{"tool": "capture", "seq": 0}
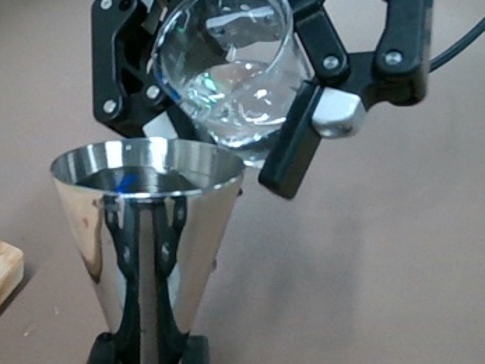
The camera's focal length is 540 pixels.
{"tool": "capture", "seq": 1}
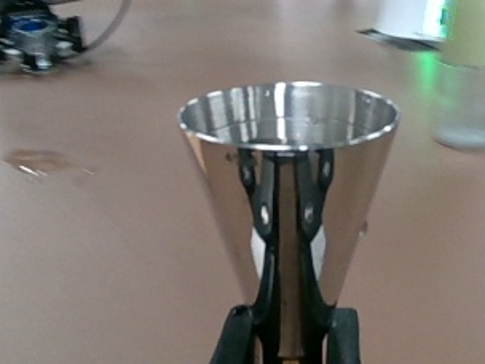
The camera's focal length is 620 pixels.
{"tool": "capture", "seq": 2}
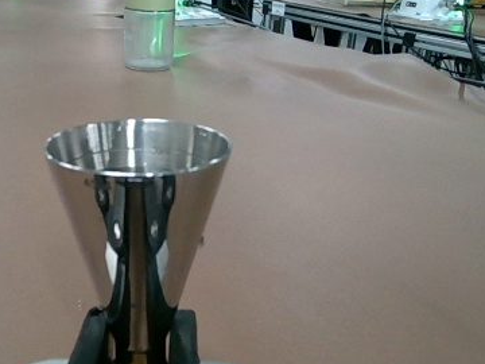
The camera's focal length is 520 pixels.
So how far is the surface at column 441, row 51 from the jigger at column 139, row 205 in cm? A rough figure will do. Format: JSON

{"answer_cm": 163}

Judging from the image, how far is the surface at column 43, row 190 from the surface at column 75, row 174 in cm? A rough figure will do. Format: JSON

{"answer_cm": 25}

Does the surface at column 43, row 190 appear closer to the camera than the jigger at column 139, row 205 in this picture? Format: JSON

{"answer": false}

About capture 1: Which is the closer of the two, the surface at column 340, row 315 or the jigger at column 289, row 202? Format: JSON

{"answer": "jigger at column 289, row 202"}

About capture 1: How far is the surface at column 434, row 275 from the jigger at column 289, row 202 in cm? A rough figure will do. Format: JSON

{"answer_cm": 30}

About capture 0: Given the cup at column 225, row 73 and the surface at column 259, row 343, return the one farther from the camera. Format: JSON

{"answer": "surface at column 259, row 343"}

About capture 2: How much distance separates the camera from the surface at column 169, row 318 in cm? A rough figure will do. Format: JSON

{"answer_cm": 14}

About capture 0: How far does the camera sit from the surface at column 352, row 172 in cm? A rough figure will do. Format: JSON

{"answer_cm": 42}

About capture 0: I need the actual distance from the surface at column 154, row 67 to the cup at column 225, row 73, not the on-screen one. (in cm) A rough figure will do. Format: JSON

{"answer_cm": 3}

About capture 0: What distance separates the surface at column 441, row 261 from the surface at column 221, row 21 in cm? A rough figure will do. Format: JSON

{"answer_cm": 24}

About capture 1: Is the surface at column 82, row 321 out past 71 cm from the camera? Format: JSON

{"answer": false}

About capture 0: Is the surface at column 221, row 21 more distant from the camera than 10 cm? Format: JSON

{"answer": true}

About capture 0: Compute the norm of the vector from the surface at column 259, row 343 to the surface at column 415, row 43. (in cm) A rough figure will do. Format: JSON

{"answer_cm": 16}

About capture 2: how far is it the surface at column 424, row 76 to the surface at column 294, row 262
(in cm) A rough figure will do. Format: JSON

{"answer_cm": 60}

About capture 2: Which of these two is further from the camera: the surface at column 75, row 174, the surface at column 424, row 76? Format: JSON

{"answer": "surface at column 424, row 76"}

